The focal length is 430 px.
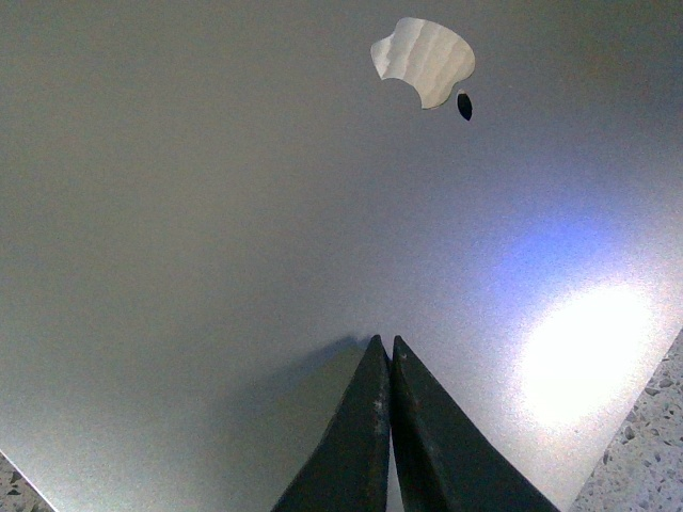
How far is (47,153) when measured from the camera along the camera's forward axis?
4.17 inches

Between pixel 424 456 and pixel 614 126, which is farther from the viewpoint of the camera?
pixel 614 126

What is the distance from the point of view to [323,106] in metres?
0.114

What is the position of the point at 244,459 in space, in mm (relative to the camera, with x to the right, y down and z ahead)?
(-22, 45, 96)

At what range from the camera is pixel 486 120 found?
0.119 meters

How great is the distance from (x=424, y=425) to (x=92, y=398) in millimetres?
74

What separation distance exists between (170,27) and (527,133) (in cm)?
10.4

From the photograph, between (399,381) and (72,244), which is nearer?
(399,381)

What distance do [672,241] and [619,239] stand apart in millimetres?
17

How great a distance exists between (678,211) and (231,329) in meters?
0.129

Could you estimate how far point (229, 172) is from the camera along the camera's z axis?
0.356 feet

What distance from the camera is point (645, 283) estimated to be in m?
0.116

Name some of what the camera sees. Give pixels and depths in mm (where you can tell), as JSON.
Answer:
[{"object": "lid", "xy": [215, 213], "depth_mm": 106}, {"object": "logo", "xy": [424, 60]}]

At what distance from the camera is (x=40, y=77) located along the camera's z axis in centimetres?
11.0

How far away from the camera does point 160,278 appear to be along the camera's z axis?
10.2cm

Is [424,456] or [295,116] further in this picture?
[295,116]

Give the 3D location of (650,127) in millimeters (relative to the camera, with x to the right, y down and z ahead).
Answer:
(93, -41, 127)

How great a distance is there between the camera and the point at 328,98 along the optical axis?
0.115 m
